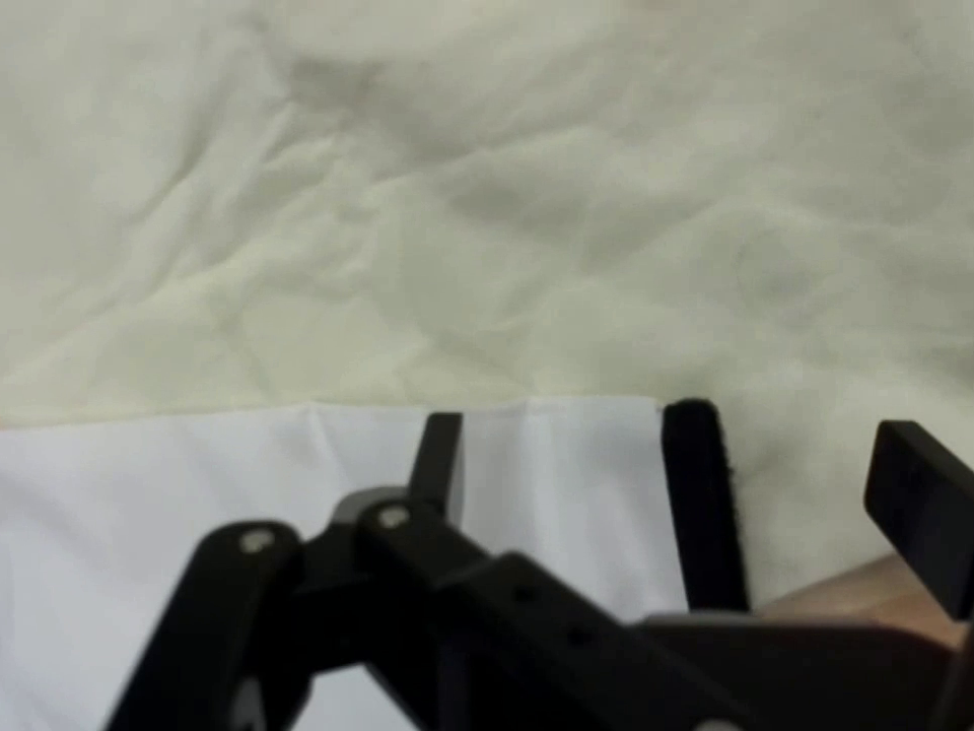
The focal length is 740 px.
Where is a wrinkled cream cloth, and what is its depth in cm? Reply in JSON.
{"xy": [544, 234], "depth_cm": 22.1}
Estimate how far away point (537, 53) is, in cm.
21.3
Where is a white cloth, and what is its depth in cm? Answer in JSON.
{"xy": [68, 548], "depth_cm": 27.4}
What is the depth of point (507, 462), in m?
0.228
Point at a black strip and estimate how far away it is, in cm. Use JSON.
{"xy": [702, 507], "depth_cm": 20.3}
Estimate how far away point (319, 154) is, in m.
0.238
